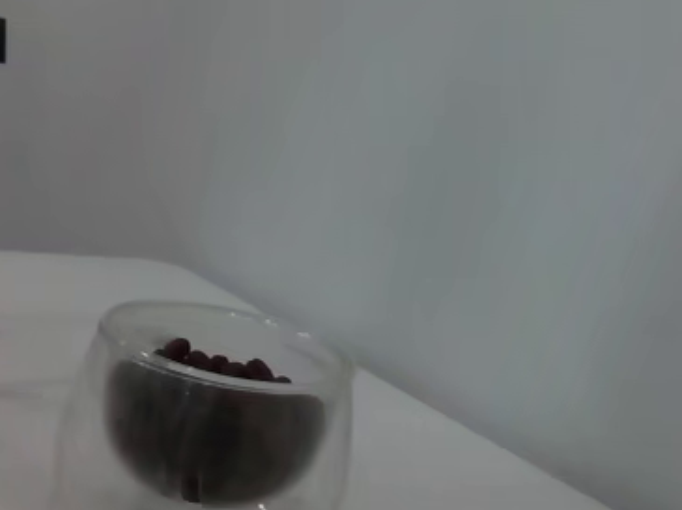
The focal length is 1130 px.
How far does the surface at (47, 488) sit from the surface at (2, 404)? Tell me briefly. Around 8.7cm, point to point.
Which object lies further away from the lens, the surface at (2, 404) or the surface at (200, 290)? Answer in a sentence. That's the surface at (200, 290).
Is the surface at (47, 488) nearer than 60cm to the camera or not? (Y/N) Y
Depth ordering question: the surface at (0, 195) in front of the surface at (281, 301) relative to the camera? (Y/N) N
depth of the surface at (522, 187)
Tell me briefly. About 56.3cm from the camera.
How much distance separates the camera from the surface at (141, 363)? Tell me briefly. Estimated at 36.0cm.
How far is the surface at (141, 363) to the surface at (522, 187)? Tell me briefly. 26.4cm
